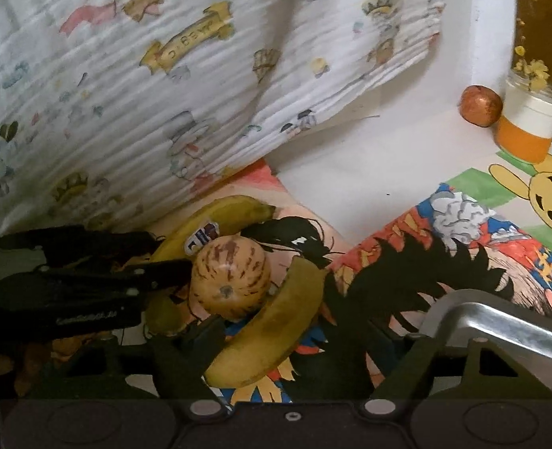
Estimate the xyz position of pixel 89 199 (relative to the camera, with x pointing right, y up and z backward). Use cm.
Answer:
(-14.5, 2.2, -19.9)

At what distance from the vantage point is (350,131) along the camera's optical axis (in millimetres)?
326

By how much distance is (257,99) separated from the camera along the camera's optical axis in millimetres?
230

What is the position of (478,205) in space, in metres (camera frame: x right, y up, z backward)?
(0.182, 0.021, -0.225)

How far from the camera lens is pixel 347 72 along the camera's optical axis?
242 millimetres

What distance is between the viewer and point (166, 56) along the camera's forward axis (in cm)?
16.9

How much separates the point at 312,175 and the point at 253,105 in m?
0.096

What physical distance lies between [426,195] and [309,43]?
174 millimetres

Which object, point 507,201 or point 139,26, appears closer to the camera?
point 139,26

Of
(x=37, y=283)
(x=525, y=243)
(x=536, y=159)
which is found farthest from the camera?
(x=536, y=159)

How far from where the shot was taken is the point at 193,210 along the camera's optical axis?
0.269 meters

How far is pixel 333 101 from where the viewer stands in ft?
0.839

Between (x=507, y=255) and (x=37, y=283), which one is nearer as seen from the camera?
(x=37, y=283)

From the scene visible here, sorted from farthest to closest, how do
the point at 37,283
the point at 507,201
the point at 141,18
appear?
1. the point at 507,201
2. the point at 141,18
3. the point at 37,283

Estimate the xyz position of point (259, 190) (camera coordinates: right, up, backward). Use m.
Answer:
(-0.015, 0.032, -0.279)

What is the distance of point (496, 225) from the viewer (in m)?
0.205

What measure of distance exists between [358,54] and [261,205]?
0.537 feet

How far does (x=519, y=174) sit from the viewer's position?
0.848 feet

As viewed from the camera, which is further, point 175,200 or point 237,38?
point 175,200

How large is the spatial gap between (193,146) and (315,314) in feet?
0.506

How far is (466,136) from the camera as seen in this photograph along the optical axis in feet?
1.056

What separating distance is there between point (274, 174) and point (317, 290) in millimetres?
156

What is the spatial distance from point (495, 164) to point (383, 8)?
8.46 inches
